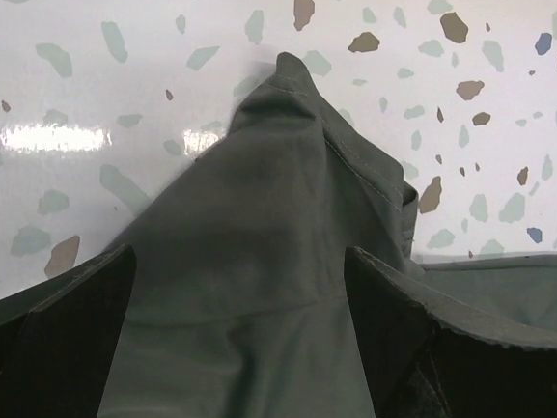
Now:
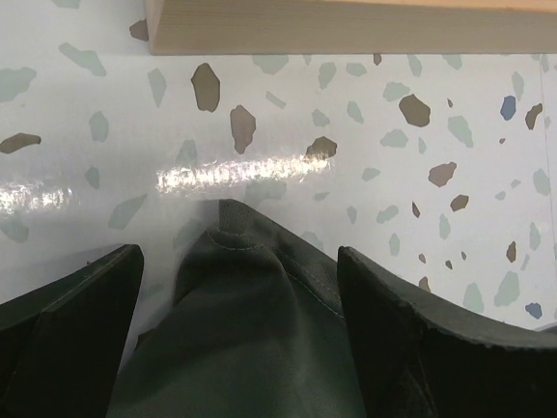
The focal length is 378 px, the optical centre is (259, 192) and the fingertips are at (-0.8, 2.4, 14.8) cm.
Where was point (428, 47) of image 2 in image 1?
out of view
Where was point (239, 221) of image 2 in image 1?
[292, 69]
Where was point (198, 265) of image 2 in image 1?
[251, 107]
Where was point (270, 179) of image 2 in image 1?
[319, 57]
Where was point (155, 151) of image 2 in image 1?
[231, 13]
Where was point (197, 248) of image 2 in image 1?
[253, 94]
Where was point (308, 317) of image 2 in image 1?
[333, 177]
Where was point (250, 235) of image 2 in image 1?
[299, 85]
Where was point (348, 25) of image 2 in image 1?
out of view
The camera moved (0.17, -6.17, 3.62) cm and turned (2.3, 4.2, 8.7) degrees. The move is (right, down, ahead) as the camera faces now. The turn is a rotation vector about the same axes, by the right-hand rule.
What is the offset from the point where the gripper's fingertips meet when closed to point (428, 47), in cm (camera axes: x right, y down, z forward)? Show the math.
Same point in image 1: out of view, so can't triangulate
Estimated depth ≈ 19.0 cm
Right of the camera ≈ 8.6 cm
Down from the camera ≈ -7.4 cm
Offset = (right, down, depth) − fingertips = (8.6, -7.4, 19.0) − (-0.8, 2.4, 14.8) = (9.4, -9.8, 4.2) cm
Would closing now pinch that exact spot? no
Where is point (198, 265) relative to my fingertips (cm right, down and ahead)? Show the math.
Same point in image 1: (251, 107)
Lens distortion: small
Corrected for the turn = (251, 107) rotated by (-2.3, -4.2, -8.7) degrees = (212, 127)
Shift in y = 127 − 265 = -138 px
Pixels from centre = 127 − 192 = -65 px
Depth = (focal length × move down − pixels from centre × move ahead) ÷ shift = (378 × (-6.17) − (-65) × 3.62) ÷ (-138) = (-2332.26 − (-235.3)) ÷ (-138) = -2096.96 ÷ (-138) = 15.2 cm
Right of the camera = (x − centre x) × depth ÷ focal length = (198 − 259) × 15.2 ÷ 378 = -2.5 cm
Down from the camera = (y − centre y) × depth ÷ focal length = (265 − 192) × 15.2 ÷ 378 = 2.9 cm
Offset = (right, down, depth) − fingertips = (-2.5, 2.9, 15.2) − (-0.8, 2.4, 14.8) = (-1.7, 0.5, 0.4) cm
Would closing now pinch that exact spot? yes
